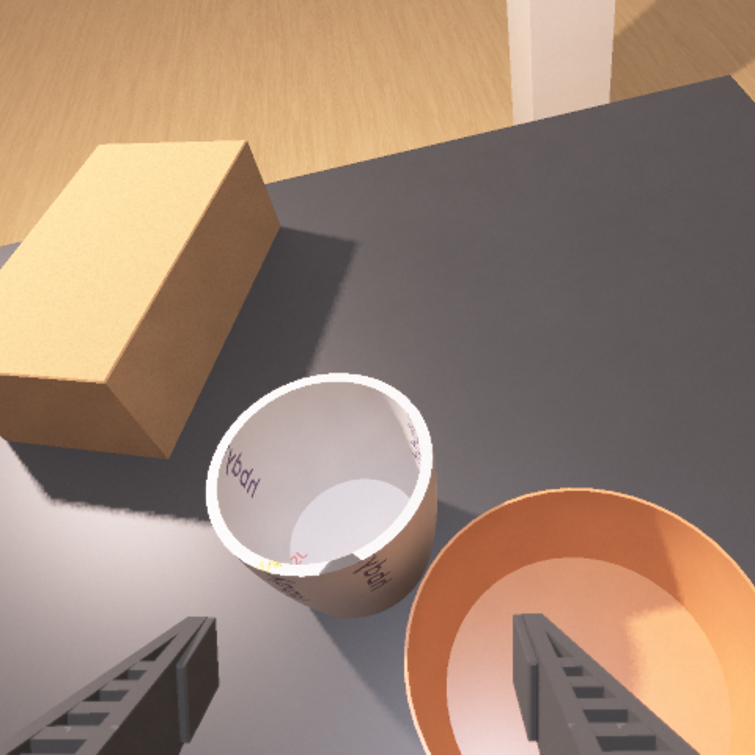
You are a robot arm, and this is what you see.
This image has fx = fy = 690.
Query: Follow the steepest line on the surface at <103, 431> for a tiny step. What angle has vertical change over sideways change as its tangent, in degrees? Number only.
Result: 90
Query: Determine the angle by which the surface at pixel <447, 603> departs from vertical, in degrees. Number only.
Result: 12
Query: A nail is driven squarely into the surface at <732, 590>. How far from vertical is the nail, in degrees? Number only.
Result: 81
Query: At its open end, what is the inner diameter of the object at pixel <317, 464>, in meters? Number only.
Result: 0.076
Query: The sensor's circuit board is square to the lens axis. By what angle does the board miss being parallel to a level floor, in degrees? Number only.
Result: 40
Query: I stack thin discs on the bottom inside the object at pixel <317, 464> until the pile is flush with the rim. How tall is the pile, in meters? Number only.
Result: 0.063
